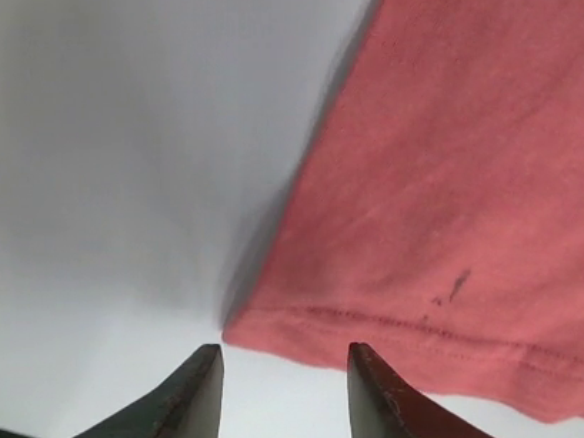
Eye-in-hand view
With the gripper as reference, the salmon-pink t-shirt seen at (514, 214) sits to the right.
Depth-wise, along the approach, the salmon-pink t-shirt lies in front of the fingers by 0.027 meters.
